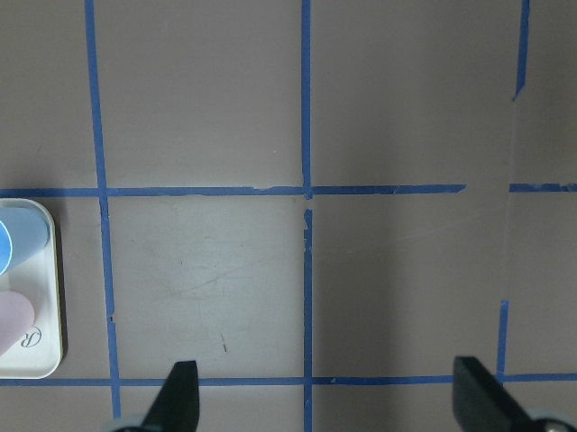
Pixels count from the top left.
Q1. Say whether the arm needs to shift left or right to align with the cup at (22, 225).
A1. Left.

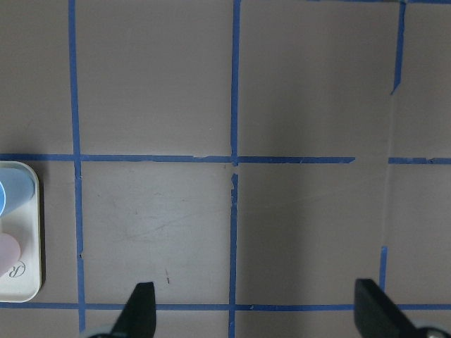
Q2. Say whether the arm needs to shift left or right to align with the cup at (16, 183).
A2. Left.

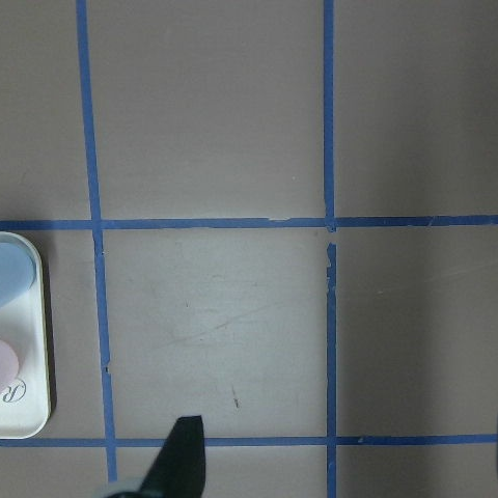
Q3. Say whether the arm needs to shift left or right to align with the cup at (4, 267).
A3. Left.

